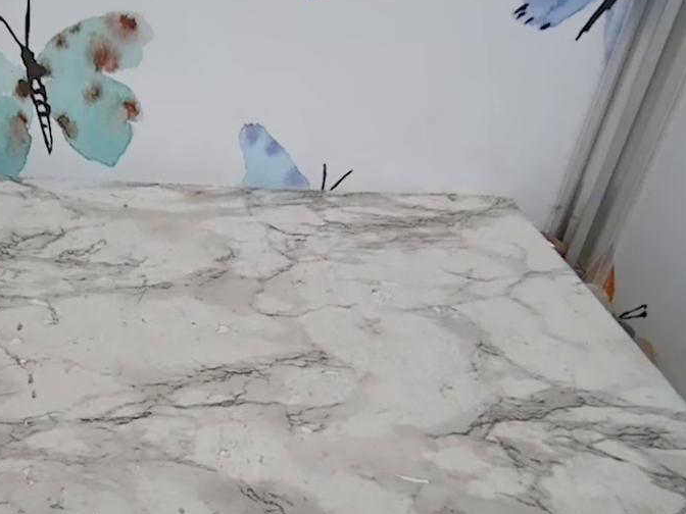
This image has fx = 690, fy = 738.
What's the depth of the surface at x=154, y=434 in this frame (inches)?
10.7 inches.

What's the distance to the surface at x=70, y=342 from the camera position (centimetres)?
31.2 centimetres.

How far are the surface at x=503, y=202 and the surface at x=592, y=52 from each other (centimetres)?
9.8 centimetres.

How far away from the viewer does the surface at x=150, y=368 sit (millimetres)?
308 millimetres.

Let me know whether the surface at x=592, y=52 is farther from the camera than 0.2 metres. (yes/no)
Yes.

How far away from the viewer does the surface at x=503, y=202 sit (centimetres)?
53.4 centimetres.

